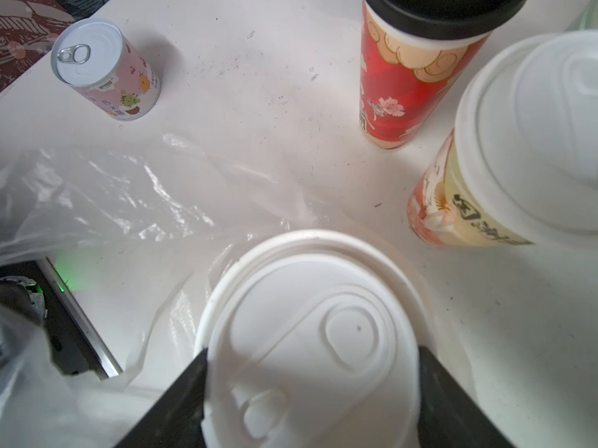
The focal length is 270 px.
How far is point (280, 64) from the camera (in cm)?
32.5
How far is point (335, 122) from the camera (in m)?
0.305
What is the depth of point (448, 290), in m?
0.261
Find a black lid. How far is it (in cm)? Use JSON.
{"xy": [436, 2], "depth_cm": 12.4}
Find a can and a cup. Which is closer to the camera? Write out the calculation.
Can: at (98, 63), depth ≈ 27.0 cm
Cup: at (572, 157), depth ≈ 9.7 cm
Depths: 9.7 < 27.0
Closer to the camera: cup
